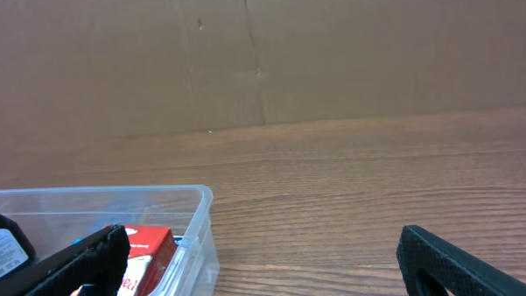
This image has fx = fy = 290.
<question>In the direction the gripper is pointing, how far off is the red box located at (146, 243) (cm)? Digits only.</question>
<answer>11.5</answer>
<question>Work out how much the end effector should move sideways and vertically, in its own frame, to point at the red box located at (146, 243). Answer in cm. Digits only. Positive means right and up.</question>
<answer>[-10.0, -11.8]</answer>
